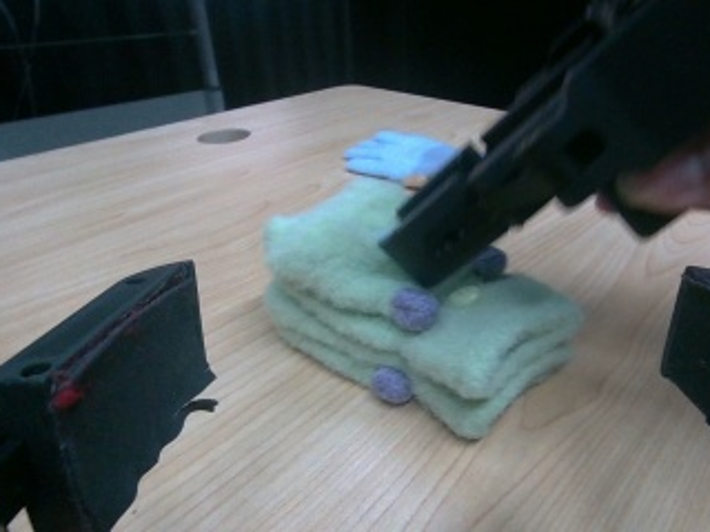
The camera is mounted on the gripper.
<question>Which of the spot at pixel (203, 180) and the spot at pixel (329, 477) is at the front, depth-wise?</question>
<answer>The spot at pixel (329, 477) is nearer.</answer>
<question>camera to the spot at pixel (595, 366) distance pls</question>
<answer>It's about 7.2 inches away.</answer>
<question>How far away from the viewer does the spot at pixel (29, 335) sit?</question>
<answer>I'd estimate 8.6 inches.</answer>
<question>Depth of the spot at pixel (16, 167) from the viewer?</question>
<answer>Maybe 16.5 inches.</answer>
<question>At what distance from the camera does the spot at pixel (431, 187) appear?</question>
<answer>Around 7.3 inches.</answer>
